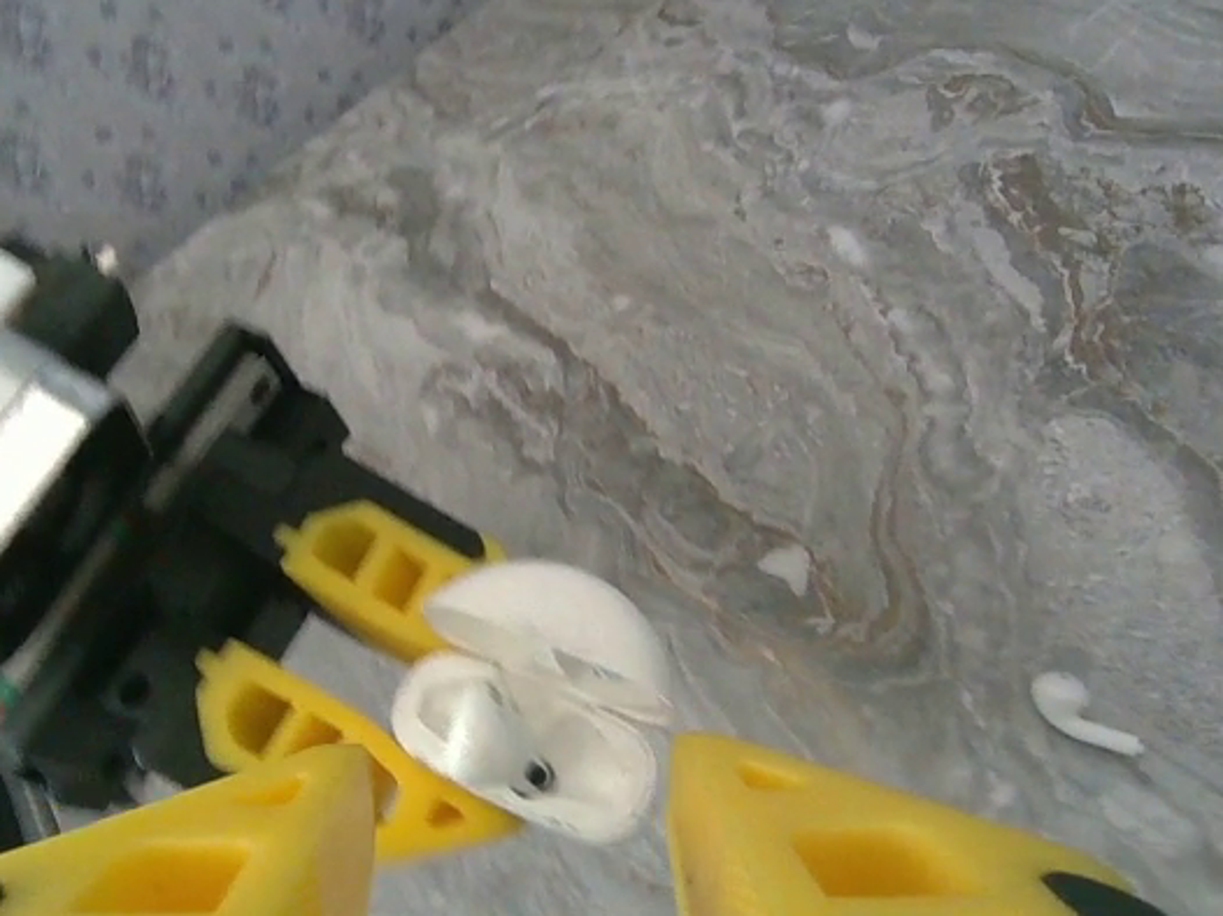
Which way, left or right in the camera's view, would the earbud seen at (1061, 698) move if kicked on the side turned away from the lid seen at (545, 621)?
Left.
Which object has less sideways clearance from the picture's right border, the earbud seen at (1061, 698) or the lid seen at (545, 621)?
The earbud.
Would a student be correct in claiming the camera is closer to the lid seen at (545, 621) than to the earbud seen at (1061, 698)?
Yes.
Assuming the earbud seen at (1061, 698) and the lid seen at (545, 621) were identical in real size, which would cover fewer pixels, the lid seen at (545, 621) or the earbud seen at (1061, 698)?
The earbud.
